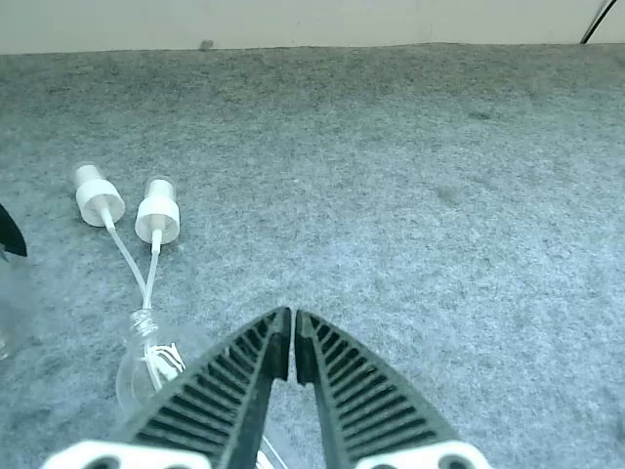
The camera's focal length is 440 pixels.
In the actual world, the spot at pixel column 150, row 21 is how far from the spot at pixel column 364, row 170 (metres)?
Approx. 0.238 meters.
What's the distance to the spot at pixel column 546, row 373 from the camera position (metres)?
Approx. 0.208 meters.
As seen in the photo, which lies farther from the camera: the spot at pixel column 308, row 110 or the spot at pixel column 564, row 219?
The spot at pixel column 308, row 110.
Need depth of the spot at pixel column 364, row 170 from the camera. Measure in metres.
Approx. 0.303 meters.
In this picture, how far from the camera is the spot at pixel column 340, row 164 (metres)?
Approx. 0.306 meters.
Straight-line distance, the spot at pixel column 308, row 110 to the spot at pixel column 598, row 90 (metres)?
Approx. 0.270 meters.
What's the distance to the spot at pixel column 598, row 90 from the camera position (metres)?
Approx. 0.402 meters.
